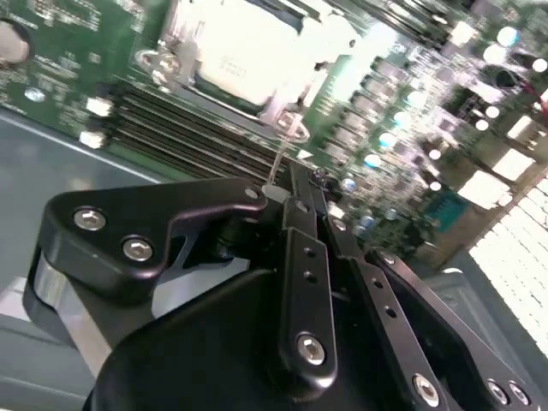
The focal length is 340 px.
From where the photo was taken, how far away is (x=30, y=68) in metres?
0.18

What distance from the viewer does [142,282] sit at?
6.7cm

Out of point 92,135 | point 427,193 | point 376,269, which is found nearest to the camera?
point 376,269

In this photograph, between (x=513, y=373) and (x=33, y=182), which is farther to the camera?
(x=33, y=182)

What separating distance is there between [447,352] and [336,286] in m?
0.03

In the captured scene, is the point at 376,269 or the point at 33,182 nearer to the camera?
the point at 376,269

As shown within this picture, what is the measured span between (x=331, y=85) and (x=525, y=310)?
0.483ft

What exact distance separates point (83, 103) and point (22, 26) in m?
0.04

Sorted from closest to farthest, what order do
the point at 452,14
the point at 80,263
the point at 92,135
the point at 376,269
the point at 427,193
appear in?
the point at 80,263 < the point at 376,269 < the point at 452,14 < the point at 92,135 < the point at 427,193

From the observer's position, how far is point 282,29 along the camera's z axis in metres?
0.17

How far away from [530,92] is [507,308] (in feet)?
0.38

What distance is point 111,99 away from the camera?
18.2 cm

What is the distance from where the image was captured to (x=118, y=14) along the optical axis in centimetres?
16.9

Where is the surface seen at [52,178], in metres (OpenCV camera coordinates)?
(-0.116, -0.013, 0.177)

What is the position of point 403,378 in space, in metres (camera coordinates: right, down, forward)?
(0.025, 0.034, 0.064)

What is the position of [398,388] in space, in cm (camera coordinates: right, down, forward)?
(2.4, 3.5, 6.3)

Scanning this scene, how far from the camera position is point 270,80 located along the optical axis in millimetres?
179

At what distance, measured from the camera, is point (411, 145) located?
0.672 ft

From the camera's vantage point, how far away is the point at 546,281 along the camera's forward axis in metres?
0.15

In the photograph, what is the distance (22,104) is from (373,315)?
220mm

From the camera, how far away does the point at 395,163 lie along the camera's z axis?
21.2cm

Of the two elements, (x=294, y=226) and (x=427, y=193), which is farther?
(x=427, y=193)
